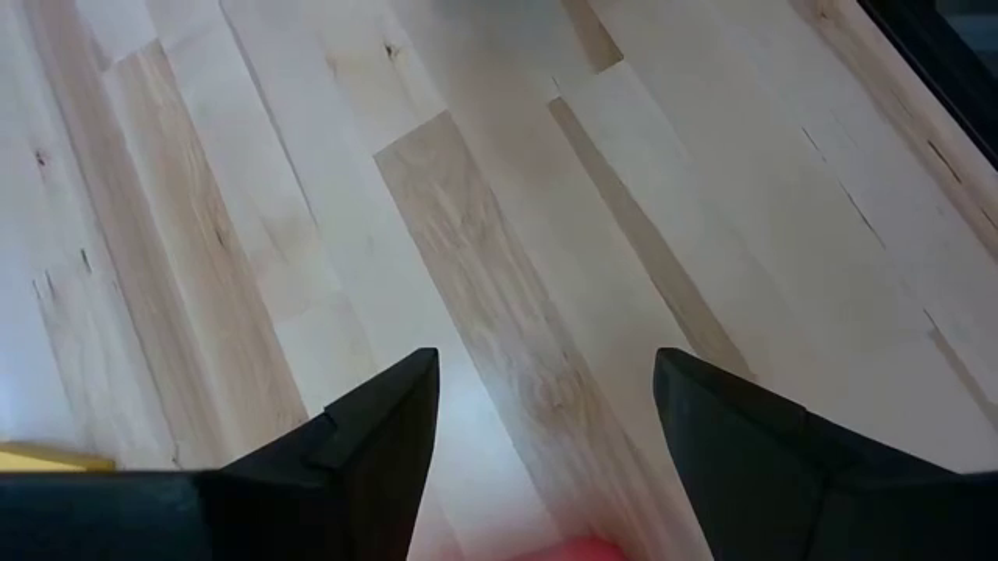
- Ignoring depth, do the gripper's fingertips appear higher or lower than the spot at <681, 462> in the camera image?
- Higher.
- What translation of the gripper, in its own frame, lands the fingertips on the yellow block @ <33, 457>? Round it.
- 10 inches to the left, 5 inches down, 5 inches forward.
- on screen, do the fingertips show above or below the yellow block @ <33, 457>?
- Above.
